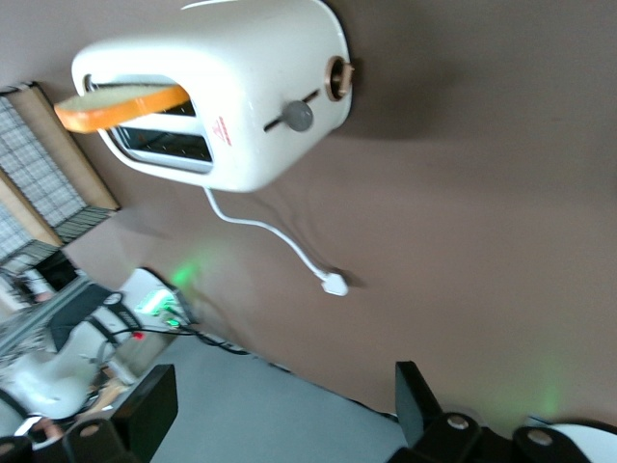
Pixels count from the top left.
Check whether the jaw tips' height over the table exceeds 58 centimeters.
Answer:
nope
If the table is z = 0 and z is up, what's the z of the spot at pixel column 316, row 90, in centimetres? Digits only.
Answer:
7.6
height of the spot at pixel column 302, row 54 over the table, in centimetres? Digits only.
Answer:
8.3
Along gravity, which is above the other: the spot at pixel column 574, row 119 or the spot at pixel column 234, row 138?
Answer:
spot at pixel column 234, row 138
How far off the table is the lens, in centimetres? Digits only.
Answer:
34.7
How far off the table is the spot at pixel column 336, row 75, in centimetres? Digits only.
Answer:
4.5
